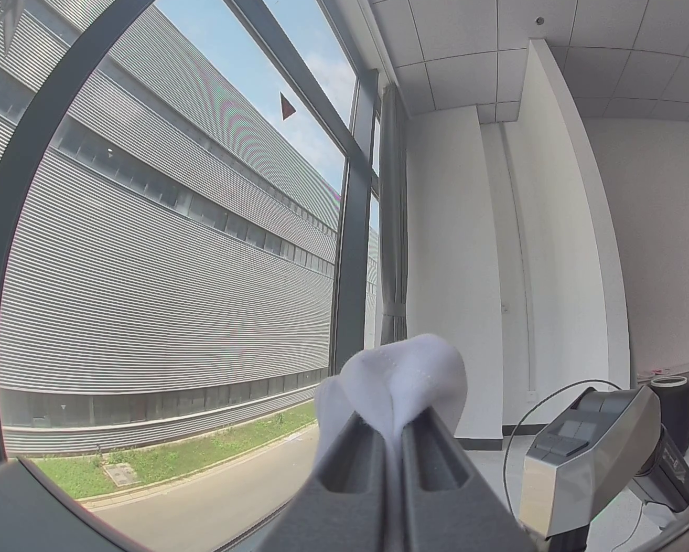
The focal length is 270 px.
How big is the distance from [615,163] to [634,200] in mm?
383

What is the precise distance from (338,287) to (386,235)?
0.50 m

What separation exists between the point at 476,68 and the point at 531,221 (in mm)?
1317

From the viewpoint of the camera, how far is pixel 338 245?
1386 millimetres

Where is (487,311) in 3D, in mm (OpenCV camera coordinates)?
(942, 258, 1670)

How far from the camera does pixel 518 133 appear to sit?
186.7 centimetres

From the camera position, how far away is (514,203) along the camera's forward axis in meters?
1.82

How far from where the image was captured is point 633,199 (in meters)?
1.47

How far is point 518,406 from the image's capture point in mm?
1618

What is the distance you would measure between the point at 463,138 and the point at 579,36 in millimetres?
1265

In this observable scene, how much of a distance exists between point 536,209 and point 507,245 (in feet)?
1.24

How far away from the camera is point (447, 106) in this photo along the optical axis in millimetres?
2047

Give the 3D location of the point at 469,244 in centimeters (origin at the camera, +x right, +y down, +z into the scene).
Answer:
(86.8, -21.3, 177.7)

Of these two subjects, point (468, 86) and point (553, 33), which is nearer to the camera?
point (553, 33)

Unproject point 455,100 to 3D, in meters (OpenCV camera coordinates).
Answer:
(0.937, -1.537, 1.969)

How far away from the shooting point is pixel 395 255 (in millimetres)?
1648

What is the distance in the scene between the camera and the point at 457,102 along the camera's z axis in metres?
1.98

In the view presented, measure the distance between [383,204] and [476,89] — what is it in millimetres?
1410

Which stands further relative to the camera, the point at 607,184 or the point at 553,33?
the point at 607,184

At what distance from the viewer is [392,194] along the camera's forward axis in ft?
5.45
